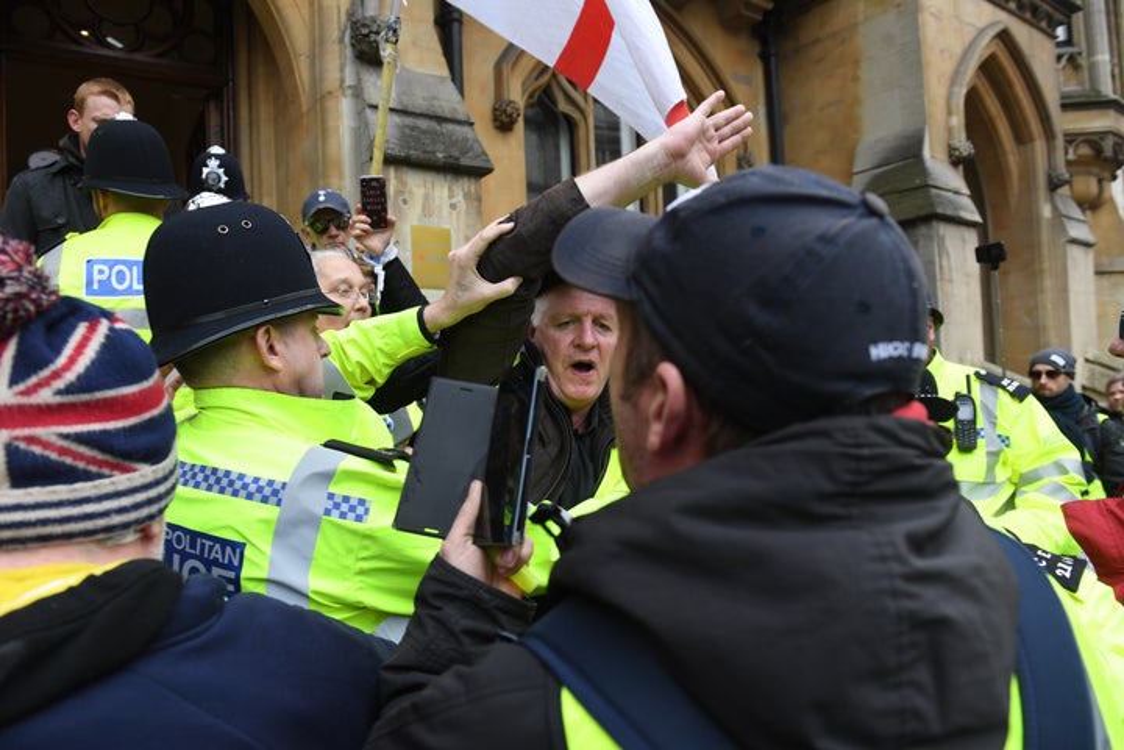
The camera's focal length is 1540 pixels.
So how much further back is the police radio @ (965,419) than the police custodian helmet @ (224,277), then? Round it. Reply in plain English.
About 5 ft.
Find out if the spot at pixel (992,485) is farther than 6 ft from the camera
yes
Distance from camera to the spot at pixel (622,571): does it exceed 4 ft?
yes
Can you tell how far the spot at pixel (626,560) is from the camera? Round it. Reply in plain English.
I'd estimate 6 ft.
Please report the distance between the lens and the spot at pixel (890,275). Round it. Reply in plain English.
6 ft from the camera.
